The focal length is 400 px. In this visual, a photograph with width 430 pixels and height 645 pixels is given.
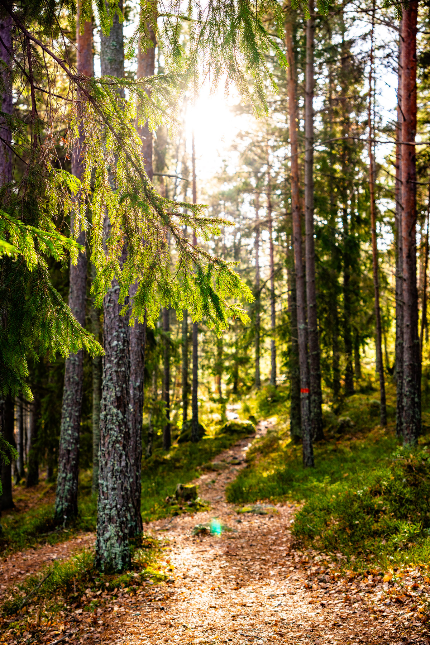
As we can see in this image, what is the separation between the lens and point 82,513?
9227mm

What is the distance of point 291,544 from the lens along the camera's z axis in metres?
6.75

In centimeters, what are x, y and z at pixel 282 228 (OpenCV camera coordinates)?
(241, -337, 1424)

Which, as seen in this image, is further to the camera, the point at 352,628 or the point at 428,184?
the point at 428,184

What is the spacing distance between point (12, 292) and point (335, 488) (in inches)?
268

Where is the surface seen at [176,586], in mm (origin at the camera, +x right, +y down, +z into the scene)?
(-532, 3638, 5473)

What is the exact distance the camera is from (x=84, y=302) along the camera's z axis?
934 centimetres

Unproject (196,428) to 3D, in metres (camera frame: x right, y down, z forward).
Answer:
(-0.77, 4.43, 16.59)

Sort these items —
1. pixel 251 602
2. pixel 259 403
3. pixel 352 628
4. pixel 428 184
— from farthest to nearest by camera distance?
pixel 259 403 > pixel 428 184 > pixel 251 602 > pixel 352 628

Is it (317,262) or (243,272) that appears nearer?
(317,262)

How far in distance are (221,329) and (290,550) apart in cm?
471

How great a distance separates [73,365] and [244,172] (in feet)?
33.2

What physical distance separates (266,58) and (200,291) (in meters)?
12.0

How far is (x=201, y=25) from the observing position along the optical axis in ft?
12.2

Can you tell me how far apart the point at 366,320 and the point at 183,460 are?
954cm

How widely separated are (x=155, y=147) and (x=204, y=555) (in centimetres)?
1008

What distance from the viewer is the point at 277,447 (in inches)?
539

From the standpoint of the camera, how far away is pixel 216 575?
5.89 metres

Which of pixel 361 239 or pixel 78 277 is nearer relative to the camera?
pixel 78 277

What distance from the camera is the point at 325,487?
8281 mm

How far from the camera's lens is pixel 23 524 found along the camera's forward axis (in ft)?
30.4

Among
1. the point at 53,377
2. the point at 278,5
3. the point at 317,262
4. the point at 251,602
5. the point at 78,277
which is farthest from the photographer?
the point at 317,262

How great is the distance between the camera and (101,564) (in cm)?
576
